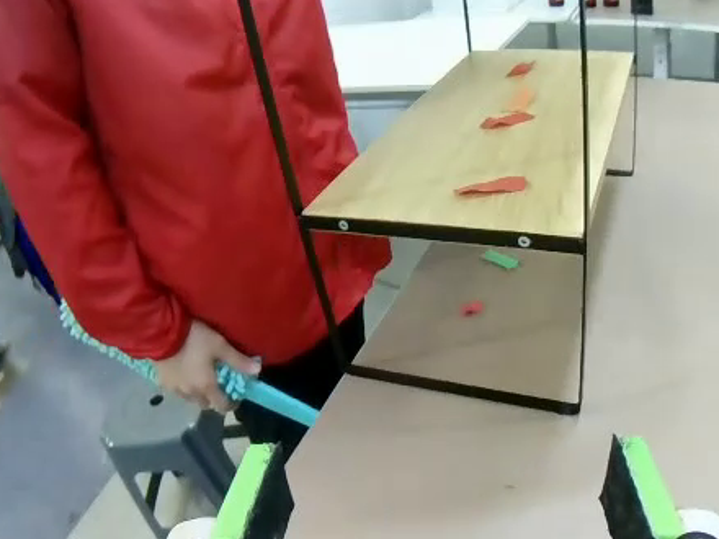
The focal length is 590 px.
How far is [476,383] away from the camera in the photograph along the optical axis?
47.2 centimetres

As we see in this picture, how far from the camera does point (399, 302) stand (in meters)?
0.582

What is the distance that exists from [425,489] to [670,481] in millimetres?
173

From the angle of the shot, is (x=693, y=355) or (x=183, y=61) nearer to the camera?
(x=693, y=355)

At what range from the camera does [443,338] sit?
1.716 feet

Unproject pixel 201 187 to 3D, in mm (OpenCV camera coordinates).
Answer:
(-160, -83, 583)

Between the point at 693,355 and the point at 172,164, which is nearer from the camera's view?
the point at 693,355

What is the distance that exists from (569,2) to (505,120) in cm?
185.7

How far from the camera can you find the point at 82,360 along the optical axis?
2.196m

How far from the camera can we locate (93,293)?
57.6 centimetres

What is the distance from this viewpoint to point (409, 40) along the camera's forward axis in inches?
56.95

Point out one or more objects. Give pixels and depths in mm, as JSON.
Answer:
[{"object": "person", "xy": [198, 366], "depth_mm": 653}]

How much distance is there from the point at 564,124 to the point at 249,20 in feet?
0.878

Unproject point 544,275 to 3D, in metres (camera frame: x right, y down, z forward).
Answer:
(0.183, 0.005, 0.569)

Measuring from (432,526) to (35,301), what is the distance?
2.834 m

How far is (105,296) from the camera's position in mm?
580

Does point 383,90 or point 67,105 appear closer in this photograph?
point 67,105

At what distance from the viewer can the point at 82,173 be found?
537 millimetres
